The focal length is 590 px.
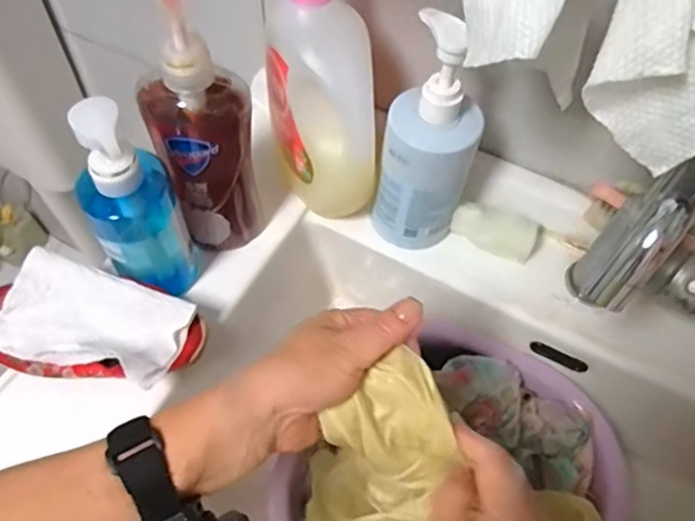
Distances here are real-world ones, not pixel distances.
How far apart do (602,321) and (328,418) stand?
0.312 m

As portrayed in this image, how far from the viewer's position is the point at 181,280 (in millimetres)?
507

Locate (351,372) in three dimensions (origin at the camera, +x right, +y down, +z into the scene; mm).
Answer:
(1, 63, 325)

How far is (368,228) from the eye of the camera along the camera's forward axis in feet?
1.880

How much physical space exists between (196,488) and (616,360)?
1.234ft

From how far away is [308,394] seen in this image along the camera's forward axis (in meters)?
0.314

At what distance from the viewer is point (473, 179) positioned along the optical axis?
0.584m

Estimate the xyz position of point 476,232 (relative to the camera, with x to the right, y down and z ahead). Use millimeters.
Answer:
(115, -24, 548)

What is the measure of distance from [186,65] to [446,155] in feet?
0.662

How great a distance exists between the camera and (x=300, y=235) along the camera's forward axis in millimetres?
568

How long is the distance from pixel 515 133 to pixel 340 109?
169 mm

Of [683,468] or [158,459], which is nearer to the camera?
[158,459]

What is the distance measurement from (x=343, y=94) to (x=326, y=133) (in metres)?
0.035

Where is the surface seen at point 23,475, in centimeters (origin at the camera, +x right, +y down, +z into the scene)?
(-16.0, 10.7, 27.2)

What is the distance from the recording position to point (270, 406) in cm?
30.4

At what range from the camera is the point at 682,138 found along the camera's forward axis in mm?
326

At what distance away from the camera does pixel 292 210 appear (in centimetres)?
57.3

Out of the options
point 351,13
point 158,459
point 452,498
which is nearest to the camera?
point 158,459

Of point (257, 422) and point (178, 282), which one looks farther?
point (178, 282)

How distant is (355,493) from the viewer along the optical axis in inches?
17.19

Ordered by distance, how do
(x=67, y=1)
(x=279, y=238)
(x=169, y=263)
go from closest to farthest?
(x=169, y=263)
(x=279, y=238)
(x=67, y=1)

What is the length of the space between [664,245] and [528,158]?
22.8cm
